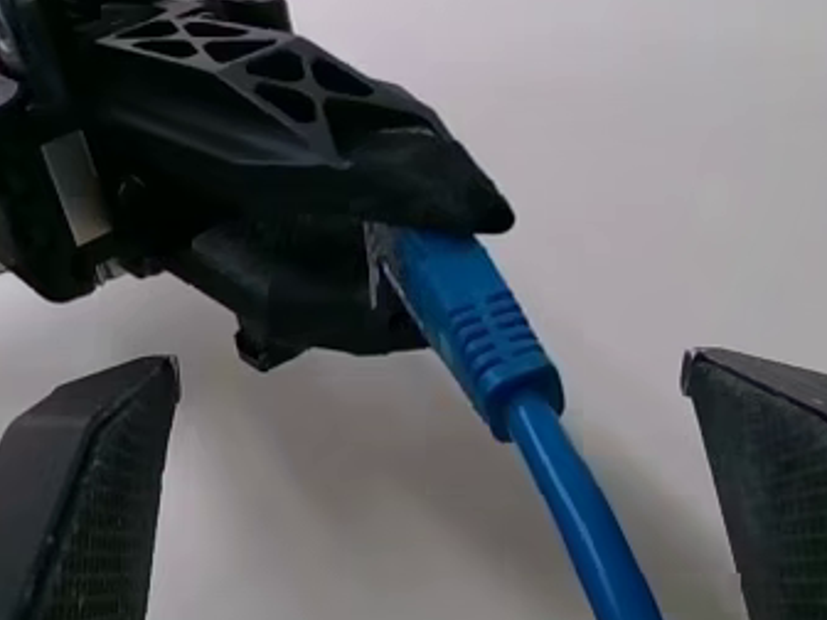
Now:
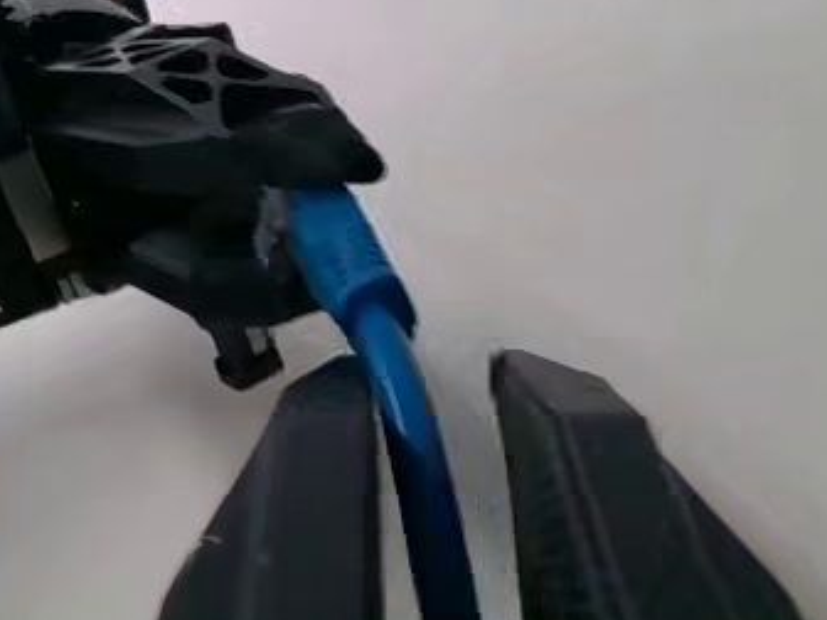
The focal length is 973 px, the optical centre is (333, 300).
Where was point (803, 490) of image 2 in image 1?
hidden
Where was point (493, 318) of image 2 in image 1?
hidden
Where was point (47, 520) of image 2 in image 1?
out of view
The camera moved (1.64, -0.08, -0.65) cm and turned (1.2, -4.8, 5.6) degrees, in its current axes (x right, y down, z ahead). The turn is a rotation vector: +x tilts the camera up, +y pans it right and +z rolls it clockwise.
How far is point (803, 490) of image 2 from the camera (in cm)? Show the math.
Same point in image 1: hidden, so can't triangulate
Depth by eye ≈ 19.6 cm
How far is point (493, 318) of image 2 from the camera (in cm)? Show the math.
Same point in image 1: hidden, so can't triangulate
Depth by eye ≈ 27.0 cm
